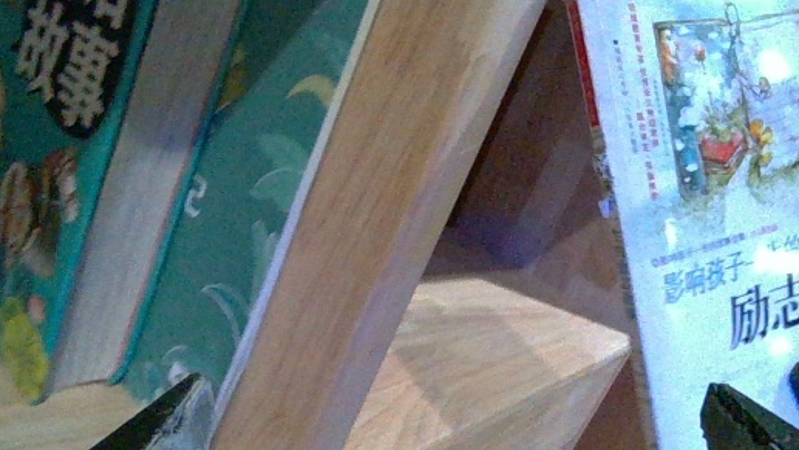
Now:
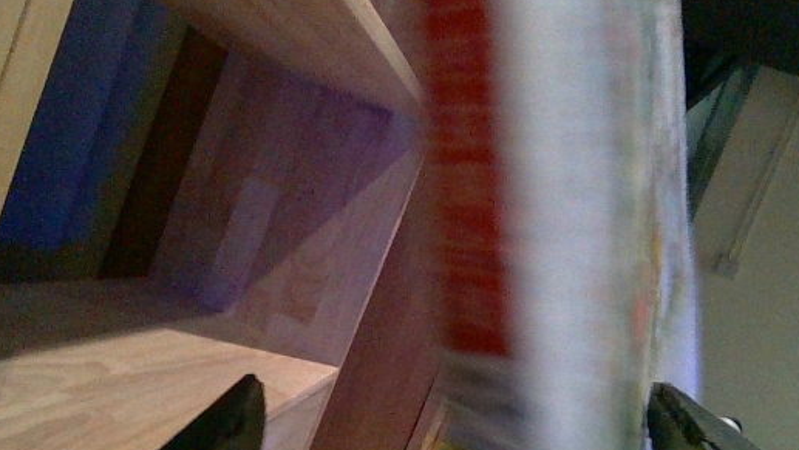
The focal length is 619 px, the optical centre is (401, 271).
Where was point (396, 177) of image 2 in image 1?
hidden
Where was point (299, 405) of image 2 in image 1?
[600, 369]
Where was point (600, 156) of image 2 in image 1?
moved
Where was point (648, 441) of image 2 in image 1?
on the gripper
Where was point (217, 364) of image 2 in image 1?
[526, 317]
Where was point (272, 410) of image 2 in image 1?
[579, 370]
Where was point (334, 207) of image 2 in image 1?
hidden
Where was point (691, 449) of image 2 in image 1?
on the gripper
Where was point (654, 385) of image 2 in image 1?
on the gripper
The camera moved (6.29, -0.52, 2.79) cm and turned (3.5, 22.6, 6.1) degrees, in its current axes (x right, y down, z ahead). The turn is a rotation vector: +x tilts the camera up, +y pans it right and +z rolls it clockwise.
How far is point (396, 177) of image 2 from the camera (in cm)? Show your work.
In image 1: hidden, so can't triangulate
Estimated depth ≈ 73.2 cm
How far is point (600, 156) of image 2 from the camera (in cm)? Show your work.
In image 1: it moved, so can't triangulate
Estimated depth ≈ 8.4 cm
